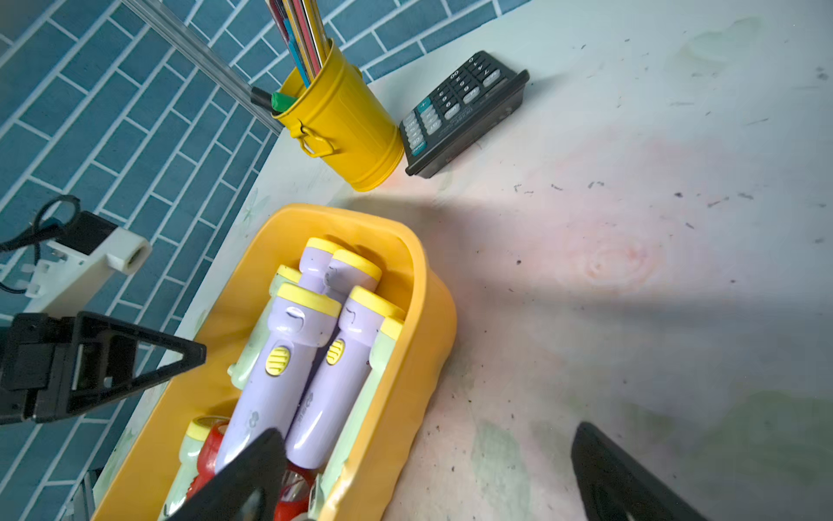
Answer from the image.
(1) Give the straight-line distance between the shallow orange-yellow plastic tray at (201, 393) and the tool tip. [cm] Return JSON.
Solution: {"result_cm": 27.4}
